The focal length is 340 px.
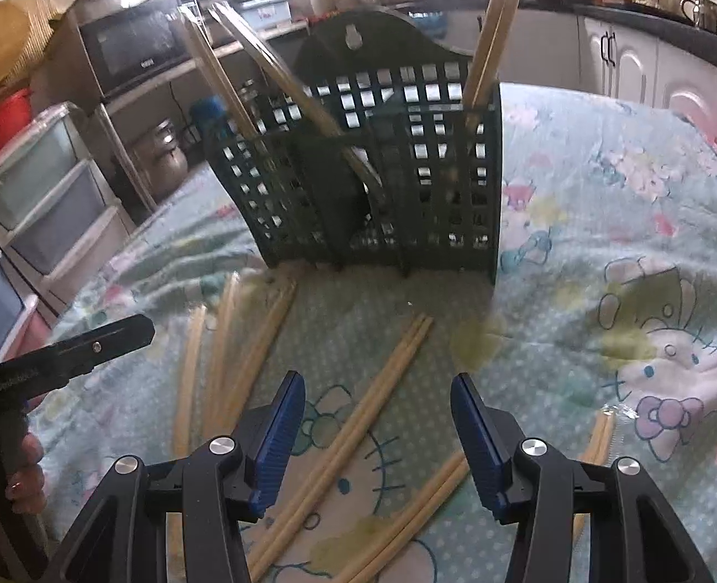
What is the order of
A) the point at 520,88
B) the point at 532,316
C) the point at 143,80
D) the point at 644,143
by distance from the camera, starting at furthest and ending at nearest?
the point at 143,80 → the point at 520,88 → the point at 644,143 → the point at 532,316

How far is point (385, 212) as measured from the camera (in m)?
0.19

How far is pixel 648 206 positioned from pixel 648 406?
184 mm

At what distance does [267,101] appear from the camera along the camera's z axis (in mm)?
224

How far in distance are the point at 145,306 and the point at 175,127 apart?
1299mm

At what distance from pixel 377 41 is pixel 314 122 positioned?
0.07 meters

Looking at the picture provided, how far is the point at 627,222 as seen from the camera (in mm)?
195

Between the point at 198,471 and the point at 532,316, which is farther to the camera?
the point at 532,316

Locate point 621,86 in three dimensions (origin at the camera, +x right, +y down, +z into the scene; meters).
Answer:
(0.777, -0.628, 0.643)

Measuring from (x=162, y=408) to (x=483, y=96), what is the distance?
0.845 feet

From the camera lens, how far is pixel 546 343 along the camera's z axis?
15.5 centimetres

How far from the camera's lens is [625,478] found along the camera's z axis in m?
0.05

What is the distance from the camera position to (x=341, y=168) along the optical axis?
177 mm

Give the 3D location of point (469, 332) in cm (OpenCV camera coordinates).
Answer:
(5.9, 2.2, 17.4)

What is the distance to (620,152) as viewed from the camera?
261 millimetres

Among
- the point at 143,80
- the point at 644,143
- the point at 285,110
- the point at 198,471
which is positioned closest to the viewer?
the point at 198,471

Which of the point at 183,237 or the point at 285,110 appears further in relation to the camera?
the point at 183,237

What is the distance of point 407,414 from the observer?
154mm

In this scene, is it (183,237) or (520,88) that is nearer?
(183,237)

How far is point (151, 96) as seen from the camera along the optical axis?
1019 millimetres

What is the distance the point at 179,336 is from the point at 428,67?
257 millimetres

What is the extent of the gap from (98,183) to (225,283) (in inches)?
31.57

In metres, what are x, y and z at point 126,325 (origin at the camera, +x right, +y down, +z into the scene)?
(-0.140, 0.019, 0.169)
